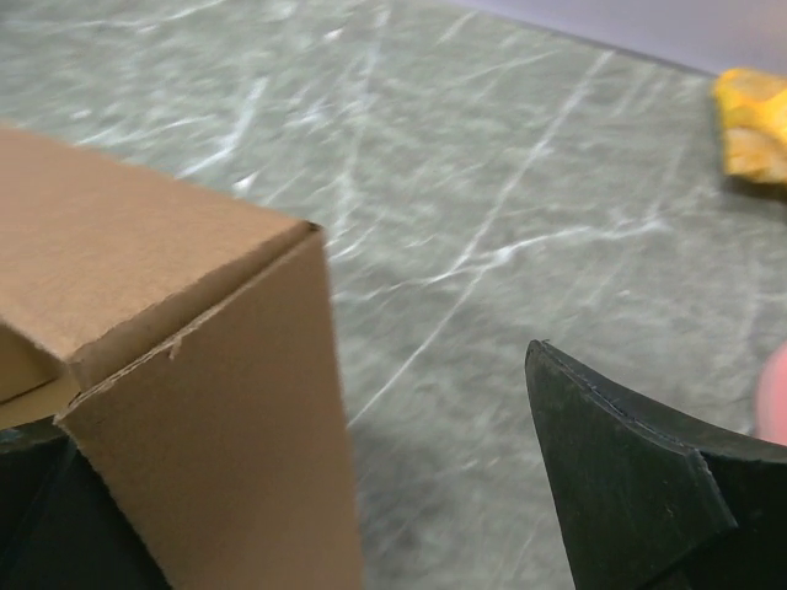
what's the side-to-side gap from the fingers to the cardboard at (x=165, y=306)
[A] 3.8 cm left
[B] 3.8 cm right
A
